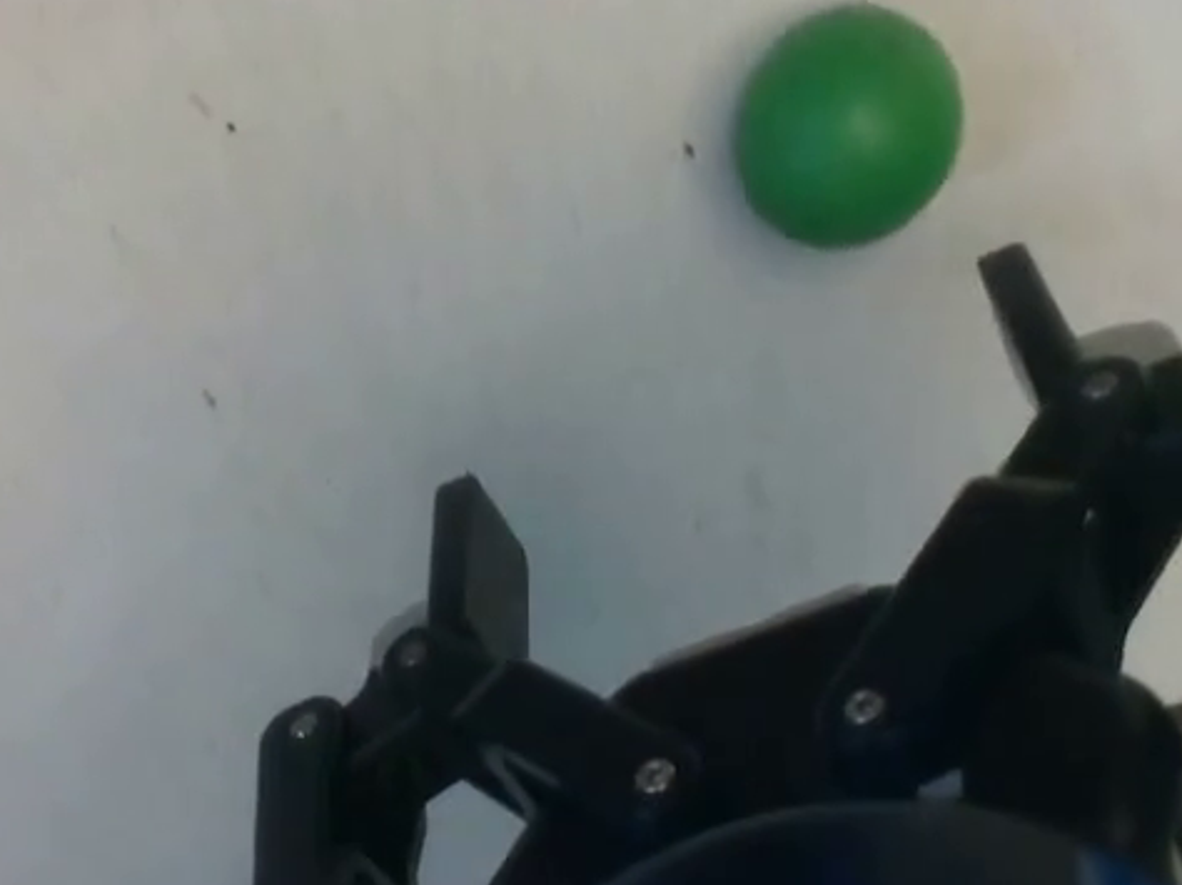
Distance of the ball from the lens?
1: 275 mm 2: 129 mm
1

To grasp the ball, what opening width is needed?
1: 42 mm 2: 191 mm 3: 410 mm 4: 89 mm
1

